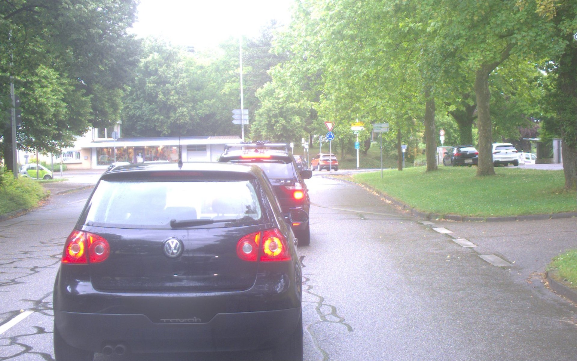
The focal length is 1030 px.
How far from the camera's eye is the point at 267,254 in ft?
22.8

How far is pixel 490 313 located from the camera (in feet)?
33.3

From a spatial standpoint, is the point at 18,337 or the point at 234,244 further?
the point at 18,337

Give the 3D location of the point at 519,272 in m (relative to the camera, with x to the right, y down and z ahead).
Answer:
(3.11, 1.26, 13.72)

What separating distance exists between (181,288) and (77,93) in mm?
55045

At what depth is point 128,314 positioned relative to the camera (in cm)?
657

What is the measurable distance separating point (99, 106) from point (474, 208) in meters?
40.8

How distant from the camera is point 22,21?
1319 inches

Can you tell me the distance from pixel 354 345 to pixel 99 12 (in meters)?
21.6

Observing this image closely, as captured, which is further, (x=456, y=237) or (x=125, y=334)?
(x=456, y=237)

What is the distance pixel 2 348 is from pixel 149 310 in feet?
7.58

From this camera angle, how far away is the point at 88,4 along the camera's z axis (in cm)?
3307

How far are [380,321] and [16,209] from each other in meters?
21.7

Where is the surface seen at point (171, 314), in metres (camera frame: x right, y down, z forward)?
(-0.73, 0.86, 6.49)

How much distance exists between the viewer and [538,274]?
1325 cm

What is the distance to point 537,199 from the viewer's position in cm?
2599

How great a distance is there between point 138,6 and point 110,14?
149 inches

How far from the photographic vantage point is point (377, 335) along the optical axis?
891 cm

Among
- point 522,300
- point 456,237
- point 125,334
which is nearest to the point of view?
point 125,334

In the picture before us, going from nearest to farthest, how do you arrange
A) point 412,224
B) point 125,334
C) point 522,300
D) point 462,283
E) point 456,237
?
point 125,334 < point 522,300 < point 462,283 < point 456,237 < point 412,224

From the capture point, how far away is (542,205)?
23.7 m

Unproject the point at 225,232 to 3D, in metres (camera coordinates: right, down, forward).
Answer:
(-0.39, 0.36, 6.64)

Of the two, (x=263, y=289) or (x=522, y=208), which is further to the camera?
(x=522, y=208)
